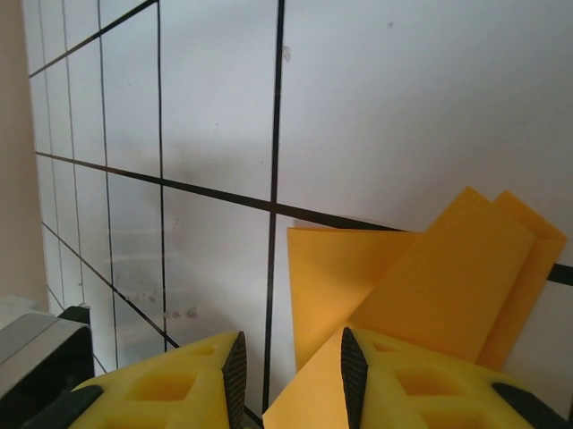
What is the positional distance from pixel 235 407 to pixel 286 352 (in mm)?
62

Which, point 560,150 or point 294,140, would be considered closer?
point 560,150

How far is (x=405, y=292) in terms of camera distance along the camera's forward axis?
97mm

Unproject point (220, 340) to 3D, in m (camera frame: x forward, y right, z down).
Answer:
(0.083, -0.015, 0.029)

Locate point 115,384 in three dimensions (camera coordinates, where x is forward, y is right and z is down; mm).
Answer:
(65, -32, 31)

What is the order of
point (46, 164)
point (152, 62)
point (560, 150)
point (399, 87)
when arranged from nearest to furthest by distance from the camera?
point (560, 150), point (399, 87), point (152, 62), point (46, 164)

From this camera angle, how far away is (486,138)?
0.081 metres

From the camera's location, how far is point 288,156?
129mm

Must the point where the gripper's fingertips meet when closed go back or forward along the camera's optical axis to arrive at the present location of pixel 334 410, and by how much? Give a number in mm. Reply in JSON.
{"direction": "forward", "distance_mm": 27}

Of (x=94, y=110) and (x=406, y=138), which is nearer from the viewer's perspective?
(x=406, y=138)

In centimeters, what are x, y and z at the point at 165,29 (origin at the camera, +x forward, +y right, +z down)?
(18.7, -6.5, -10.1)

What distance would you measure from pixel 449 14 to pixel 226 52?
9.5 cm

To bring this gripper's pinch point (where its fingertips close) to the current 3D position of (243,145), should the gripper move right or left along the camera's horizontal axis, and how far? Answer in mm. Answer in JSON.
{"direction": "left", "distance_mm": 20}

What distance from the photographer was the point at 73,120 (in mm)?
336

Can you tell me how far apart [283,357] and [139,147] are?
162 millimetres

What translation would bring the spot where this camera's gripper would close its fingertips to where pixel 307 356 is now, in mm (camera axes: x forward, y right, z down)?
(38, 6, 17)

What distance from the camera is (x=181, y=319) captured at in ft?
0.683

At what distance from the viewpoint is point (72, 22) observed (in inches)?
12.03

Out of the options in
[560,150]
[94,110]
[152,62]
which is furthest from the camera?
[94,110]

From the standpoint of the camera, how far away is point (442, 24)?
8.6 centimetres

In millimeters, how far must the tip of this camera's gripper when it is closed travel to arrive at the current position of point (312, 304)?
34

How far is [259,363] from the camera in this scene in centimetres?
15.6

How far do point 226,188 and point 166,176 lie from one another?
6.2 centimetres

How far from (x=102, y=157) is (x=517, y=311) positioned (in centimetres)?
29.4

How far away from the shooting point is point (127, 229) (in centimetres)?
25.9

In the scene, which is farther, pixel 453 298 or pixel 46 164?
pixel 46 164

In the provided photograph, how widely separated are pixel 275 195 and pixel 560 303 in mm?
92
